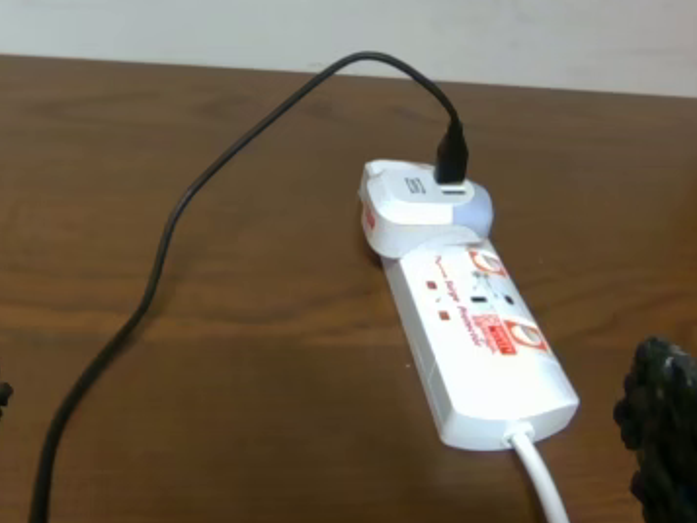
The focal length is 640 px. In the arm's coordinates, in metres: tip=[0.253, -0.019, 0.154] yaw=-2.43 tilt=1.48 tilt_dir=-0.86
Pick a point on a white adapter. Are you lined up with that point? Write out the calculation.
White adapter: at (498, 389)
Going straight down, the gripper lands: below the image
Offset right in the image: about 0.099 m
Offset up in the image: about 0.130 m
Image right, in the arm's axes = (cos(yaw), sin(yaw)) = (cos(-2.43), sin(-2.43)) = (-0.757, -0.653)
Image up, in the arm's axes = (-sin(yaw), cos(yaw)) = (0.653, -0.757)
Move = offset right * image right + offset up * image up = 0.099 * (-0.757, -0.653) + 0.130 * (0.653, -0.757) = (0.010, -0.163) m
Goal = tip + move = (0.253, -0.019) + (0.010, -0.163) = (0.263, -0.182) m
Distance to move = sqrt(0.010^2 + (-0.163)^2) = 0.163 m
Lined up (within 0.02 m)? 0.163 >= 0.02, so no
